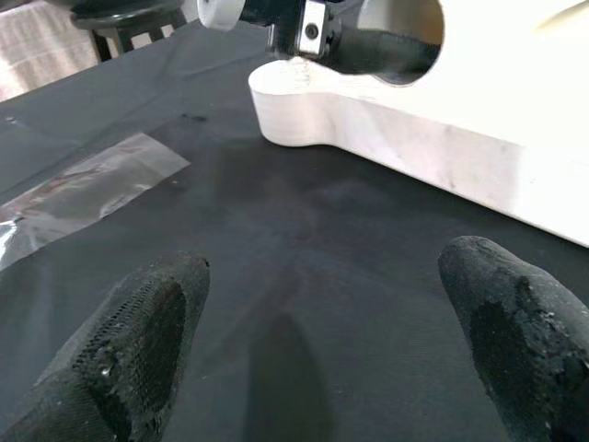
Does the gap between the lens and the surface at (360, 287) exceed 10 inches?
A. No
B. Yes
A. No
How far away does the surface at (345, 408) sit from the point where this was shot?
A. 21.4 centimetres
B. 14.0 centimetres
B. 14.0 centimetres
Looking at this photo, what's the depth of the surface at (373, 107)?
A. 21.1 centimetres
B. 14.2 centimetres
A. 21.1 centimetres
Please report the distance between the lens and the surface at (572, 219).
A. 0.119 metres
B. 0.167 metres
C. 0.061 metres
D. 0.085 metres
B. 0.167 metres
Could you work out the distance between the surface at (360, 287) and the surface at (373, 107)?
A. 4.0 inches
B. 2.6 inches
A. 4.0 inches
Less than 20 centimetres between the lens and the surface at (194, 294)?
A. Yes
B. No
A. Yes
